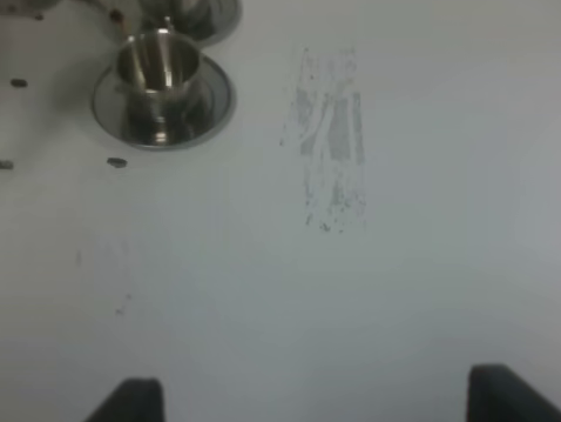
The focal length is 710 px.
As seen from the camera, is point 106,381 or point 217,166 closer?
point 106,381

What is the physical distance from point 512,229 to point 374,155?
3.90 inches

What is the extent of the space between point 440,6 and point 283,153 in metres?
0.200

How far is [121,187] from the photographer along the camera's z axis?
0.453 meters

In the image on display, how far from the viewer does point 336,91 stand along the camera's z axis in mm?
510

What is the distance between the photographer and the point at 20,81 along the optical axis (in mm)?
507

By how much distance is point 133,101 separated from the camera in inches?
18.15

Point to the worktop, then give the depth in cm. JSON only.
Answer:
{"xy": [493, 270], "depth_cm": 42.2}

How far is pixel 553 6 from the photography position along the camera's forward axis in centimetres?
57.3

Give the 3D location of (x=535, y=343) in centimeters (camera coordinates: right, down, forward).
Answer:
(14.0, 7.3, 39.4)

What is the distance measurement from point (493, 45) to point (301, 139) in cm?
17.7

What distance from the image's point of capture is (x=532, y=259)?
1.403 feet

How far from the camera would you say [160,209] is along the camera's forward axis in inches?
17.45

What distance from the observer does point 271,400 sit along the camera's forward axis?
370 millimetres

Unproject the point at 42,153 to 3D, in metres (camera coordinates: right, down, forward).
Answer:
(-0.154, -0.037, 0.469)

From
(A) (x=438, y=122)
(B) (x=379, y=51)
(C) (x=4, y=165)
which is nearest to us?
(C) (x=4, y=165)

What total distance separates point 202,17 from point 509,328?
1.023 ft

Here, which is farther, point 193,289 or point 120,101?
point 120,101
